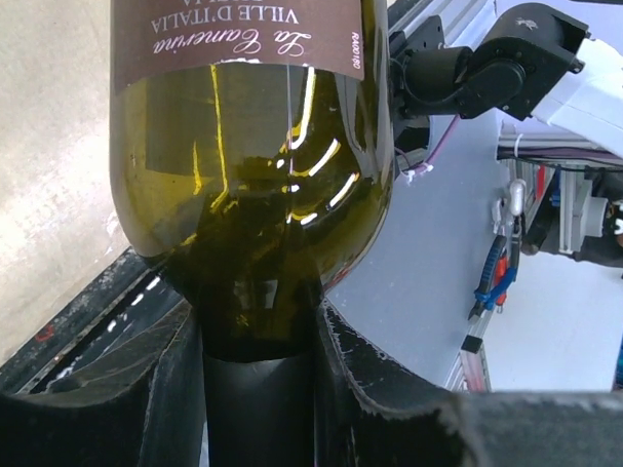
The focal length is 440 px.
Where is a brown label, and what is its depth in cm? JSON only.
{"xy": [195, 20], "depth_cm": 8.8}
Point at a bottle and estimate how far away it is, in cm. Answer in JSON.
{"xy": [251, 151], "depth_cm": 8.7}
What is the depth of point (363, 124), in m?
0.098
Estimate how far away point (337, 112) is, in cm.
9.2
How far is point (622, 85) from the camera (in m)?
0.334
